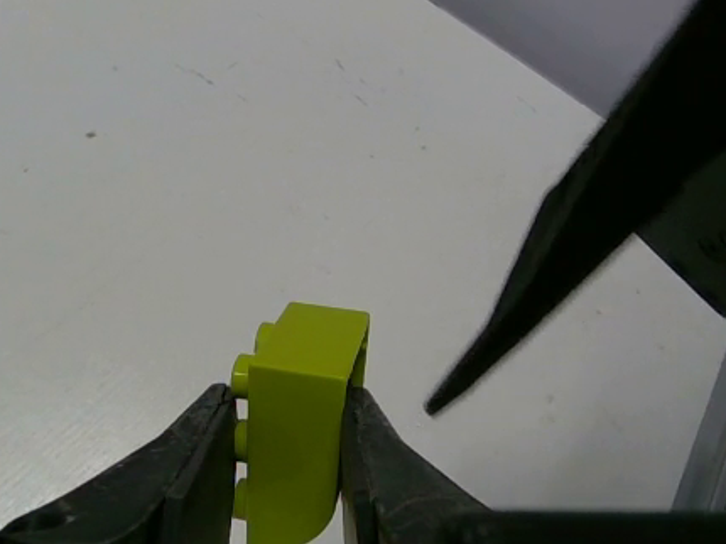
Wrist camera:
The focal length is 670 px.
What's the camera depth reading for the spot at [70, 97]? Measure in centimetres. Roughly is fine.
49
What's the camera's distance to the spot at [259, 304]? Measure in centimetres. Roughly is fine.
44
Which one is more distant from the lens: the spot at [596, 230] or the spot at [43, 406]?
spot at [43, 406]
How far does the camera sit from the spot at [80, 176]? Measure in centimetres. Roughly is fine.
45
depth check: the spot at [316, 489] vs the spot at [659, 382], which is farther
spot at [659, 382]
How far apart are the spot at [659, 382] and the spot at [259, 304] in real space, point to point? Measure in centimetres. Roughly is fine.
31
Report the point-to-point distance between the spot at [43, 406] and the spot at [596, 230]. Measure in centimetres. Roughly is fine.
32
